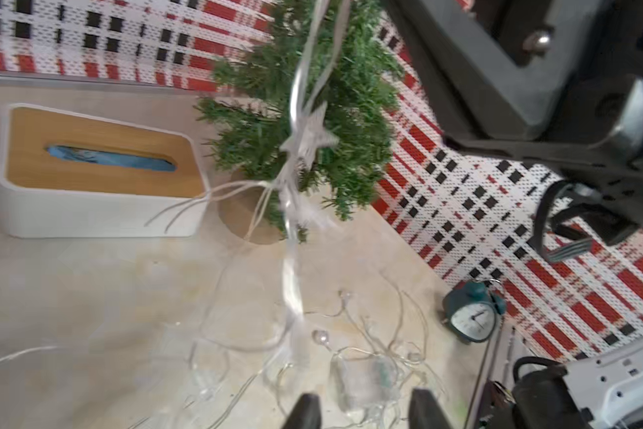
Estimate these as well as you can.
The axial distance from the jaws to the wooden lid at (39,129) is 10.9 inches.
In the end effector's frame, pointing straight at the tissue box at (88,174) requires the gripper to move down.
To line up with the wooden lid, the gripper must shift left.
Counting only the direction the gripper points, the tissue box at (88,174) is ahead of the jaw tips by 10.0 inches.
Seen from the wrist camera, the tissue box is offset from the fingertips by 10.8 inches left.
